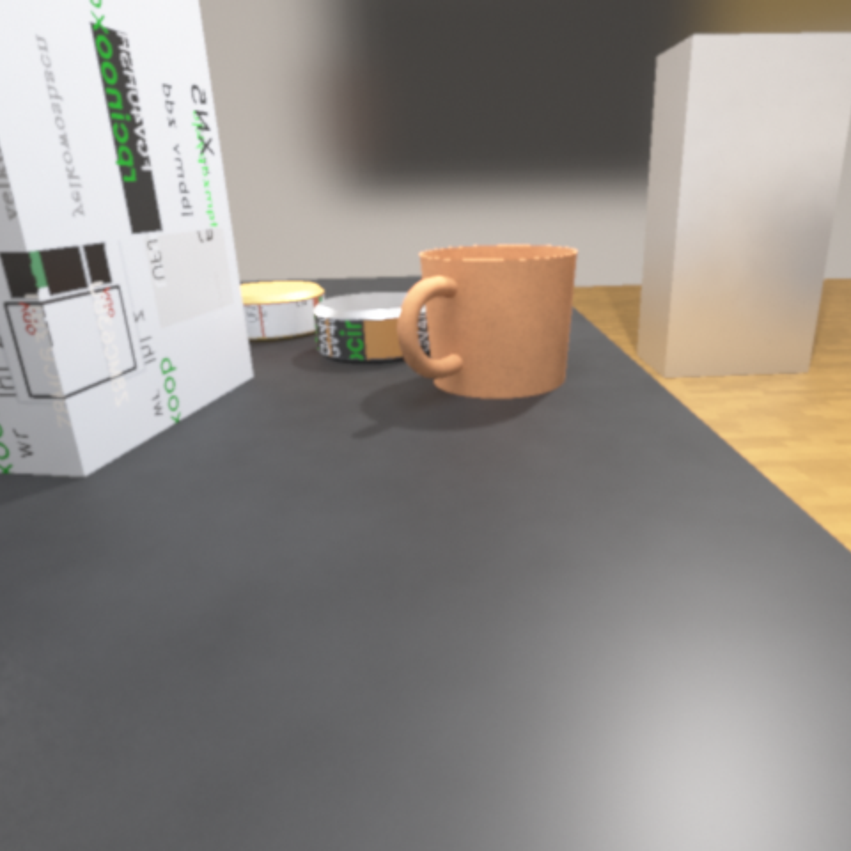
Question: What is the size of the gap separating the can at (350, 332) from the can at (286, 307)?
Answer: 3.5 cm

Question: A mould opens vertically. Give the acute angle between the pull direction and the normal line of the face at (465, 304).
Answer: 86 deg

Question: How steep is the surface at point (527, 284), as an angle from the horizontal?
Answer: 86 deg

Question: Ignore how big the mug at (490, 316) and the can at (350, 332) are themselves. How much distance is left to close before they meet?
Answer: 2.9 cm

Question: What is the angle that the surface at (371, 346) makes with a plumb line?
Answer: 0 deg

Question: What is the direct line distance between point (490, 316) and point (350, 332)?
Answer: 12.0 cm

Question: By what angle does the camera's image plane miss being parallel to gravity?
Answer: 20 deg

